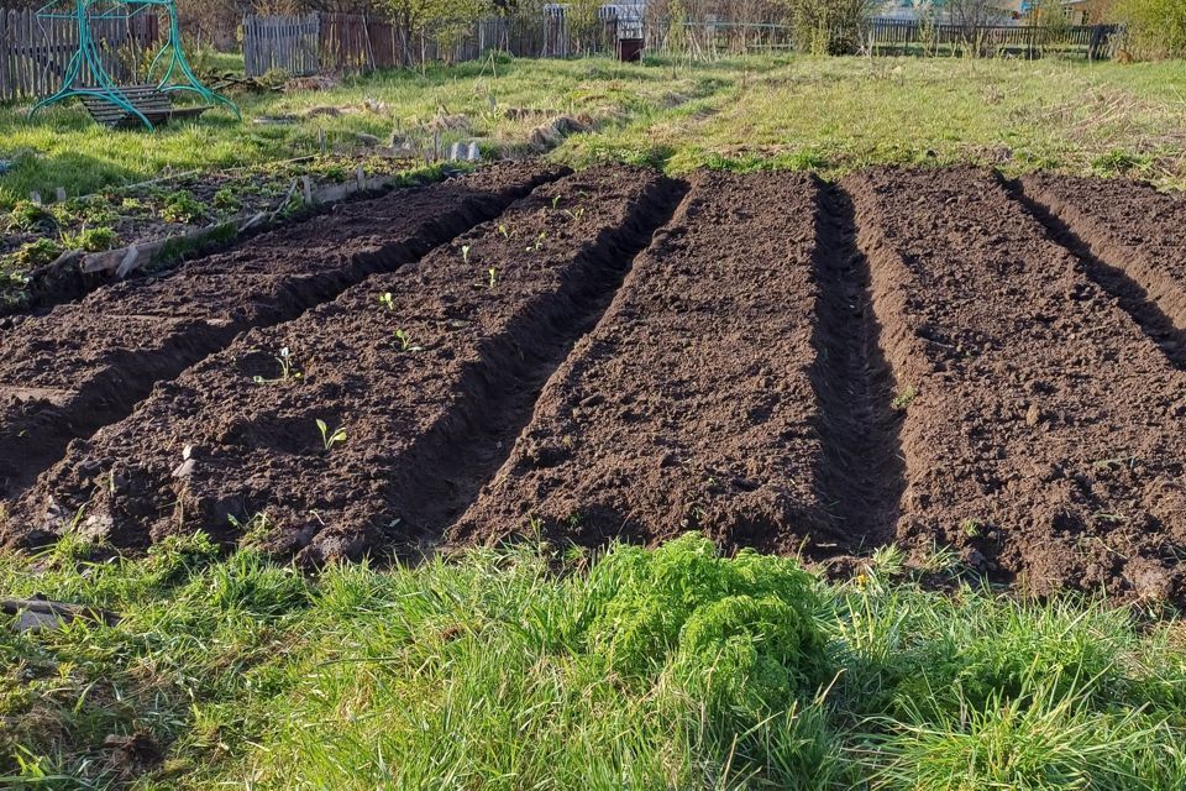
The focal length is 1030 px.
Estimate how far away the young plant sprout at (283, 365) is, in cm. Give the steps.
Endpoints: (252, 379), (301, 372)
Real size ≈ 29.9 cm
Size in the image = sqrt((301 - 252)^2 + (379 - 372)^2) = 49 px
Depth = focal length * real size / size in the image = 1030 * 29.9 / 49 = 628.5 cm
